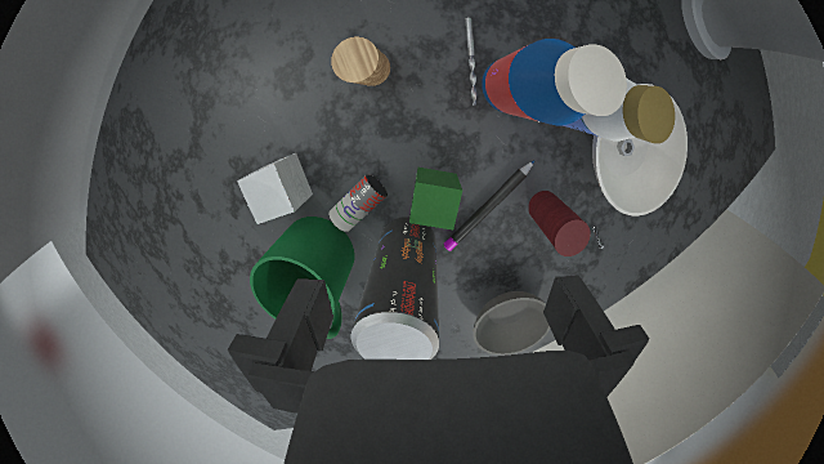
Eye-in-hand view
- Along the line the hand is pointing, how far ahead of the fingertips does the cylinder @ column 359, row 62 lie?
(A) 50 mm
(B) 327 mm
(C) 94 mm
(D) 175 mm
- C
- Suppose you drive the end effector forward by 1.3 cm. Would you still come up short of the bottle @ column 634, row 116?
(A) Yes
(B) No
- A
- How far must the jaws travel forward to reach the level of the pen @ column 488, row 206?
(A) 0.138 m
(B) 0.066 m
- A
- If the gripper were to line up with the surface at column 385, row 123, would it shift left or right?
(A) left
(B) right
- A
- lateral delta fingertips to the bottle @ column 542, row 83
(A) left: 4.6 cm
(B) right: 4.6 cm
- B
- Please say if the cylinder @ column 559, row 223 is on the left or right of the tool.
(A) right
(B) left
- A
